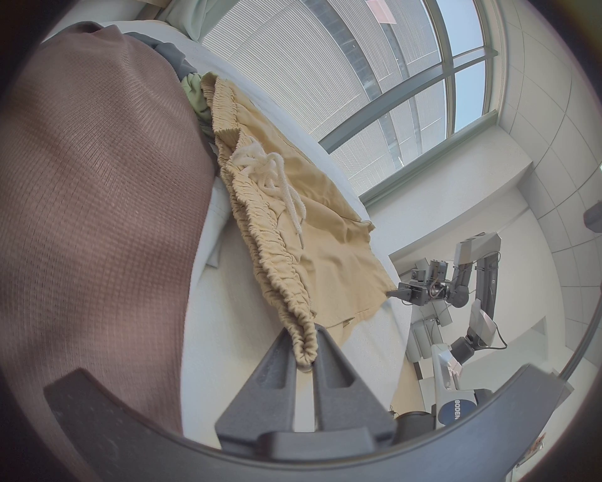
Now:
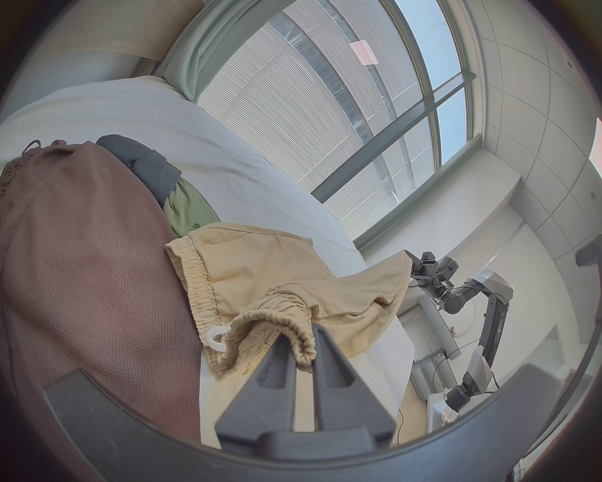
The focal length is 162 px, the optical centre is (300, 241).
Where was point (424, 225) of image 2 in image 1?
[430, 189]
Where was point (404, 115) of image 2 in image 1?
[418, 75]
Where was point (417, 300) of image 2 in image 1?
[415, 264]
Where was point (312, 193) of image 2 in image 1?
[319, 142]
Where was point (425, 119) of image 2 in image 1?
[442, 81]
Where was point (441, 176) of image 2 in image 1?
[452, 143]
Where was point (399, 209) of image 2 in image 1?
[407, 170]
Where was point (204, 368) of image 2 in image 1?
[209, 225]
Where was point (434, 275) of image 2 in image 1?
moved
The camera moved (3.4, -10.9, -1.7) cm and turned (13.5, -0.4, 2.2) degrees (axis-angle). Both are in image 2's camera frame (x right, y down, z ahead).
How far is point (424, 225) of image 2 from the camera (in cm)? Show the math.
In image 1: (430, 189)
Lens distortion: too large to triangulate
Estimated depth ≈ 178.4 cm
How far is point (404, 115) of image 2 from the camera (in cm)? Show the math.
In image 1: (418, 75)
Lens distortion: too large to triangulate
Estimated depth ≈ 115.2 cm
